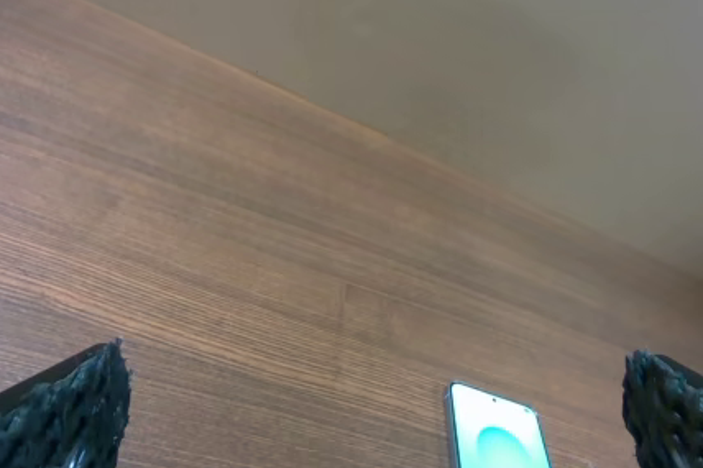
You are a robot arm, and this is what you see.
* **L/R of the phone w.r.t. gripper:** right
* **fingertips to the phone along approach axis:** 15 cm
